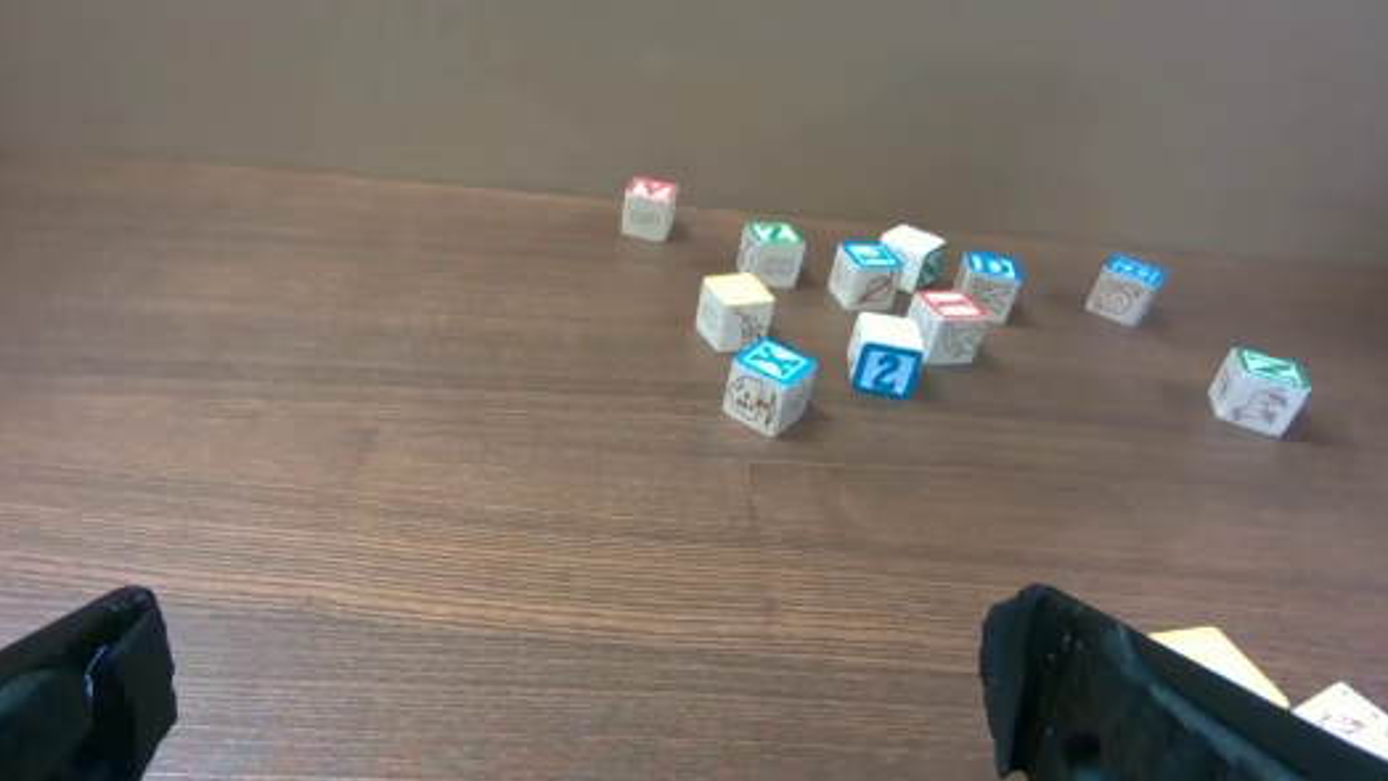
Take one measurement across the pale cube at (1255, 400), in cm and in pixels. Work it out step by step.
True size ≈ 4.0 cm
Opposite edges: (1247, 427), (1271, 355)
Size in the image = √((1271 - 1247)² + (427 - 355)²) = 76 px
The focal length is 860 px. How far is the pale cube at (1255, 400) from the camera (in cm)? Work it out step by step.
Distance from the camera = focal length × true size / size in the image = 860 × 4.0 / 76 = 45.3 cm
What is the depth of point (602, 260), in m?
0.54
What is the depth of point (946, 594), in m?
0.33
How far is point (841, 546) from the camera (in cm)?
34.3
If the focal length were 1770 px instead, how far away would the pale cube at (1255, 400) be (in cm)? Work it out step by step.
Distance from the camera = focal length × true size / size in the image = 1770 × 4.0 / 76 = 93.2 cm
